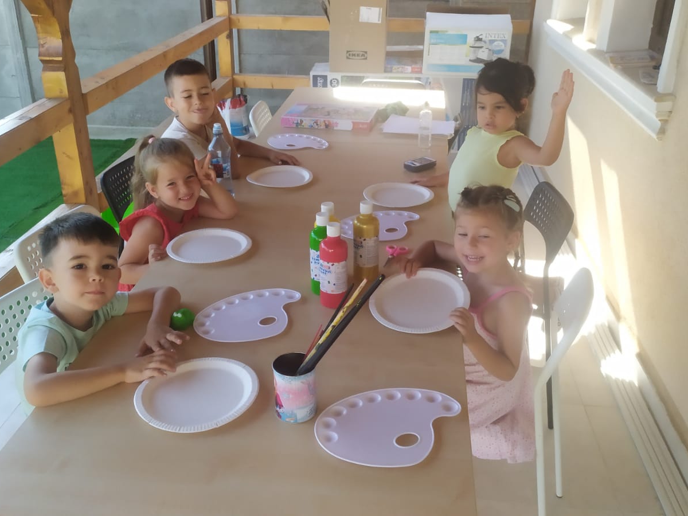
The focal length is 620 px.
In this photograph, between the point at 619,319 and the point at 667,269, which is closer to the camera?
the point at 667,269

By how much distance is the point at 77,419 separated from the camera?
1056 millimetres

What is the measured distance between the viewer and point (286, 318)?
1340 millimetres

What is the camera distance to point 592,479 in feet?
6.60

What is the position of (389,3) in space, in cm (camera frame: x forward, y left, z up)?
(517, -38, 211)

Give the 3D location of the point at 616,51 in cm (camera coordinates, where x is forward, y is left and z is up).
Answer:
(272, -118, 89)

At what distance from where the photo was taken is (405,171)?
2277mm

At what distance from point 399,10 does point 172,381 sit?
184 inches

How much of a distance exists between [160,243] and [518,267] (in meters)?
1.29

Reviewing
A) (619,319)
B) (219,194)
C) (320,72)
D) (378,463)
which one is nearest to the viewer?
(378,463)

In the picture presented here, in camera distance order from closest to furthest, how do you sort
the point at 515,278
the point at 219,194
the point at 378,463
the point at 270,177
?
the point at 378,463 < the point at 515,278 < the point at 219,194 < the point at 270,177

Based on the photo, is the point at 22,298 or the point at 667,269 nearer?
the point at 22,298

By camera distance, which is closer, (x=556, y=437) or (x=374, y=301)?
(x=374, y=301)

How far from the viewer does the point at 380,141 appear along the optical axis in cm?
262

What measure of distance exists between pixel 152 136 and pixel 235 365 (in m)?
1.29

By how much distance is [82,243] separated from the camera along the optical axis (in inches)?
51.6

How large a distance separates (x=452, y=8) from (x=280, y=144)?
7.48 feet

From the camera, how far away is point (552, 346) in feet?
6.80

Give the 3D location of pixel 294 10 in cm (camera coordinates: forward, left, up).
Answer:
(532, 43, 213)

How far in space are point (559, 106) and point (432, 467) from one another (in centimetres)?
142

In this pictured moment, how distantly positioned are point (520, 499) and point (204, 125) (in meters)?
1.77

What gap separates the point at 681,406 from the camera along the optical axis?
203 cm

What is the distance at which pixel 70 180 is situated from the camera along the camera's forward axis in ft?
8.39
